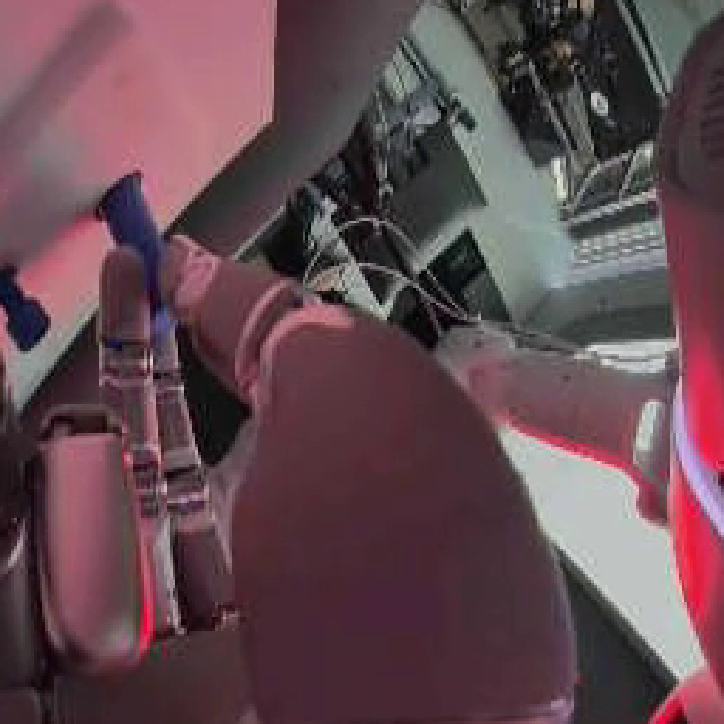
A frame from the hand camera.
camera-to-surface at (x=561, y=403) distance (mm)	452
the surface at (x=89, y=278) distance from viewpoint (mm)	155
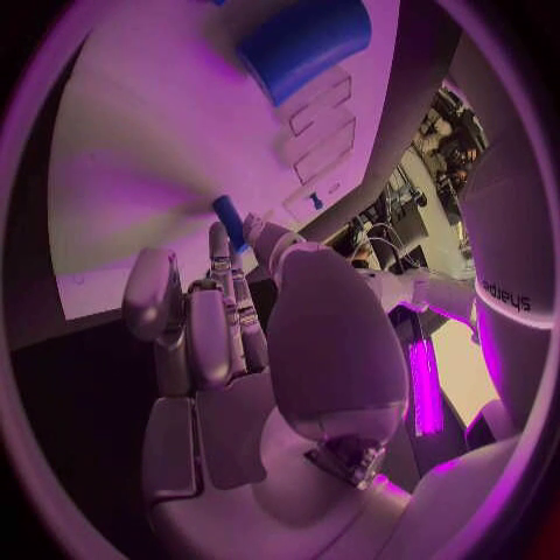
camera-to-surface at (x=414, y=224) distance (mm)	1201
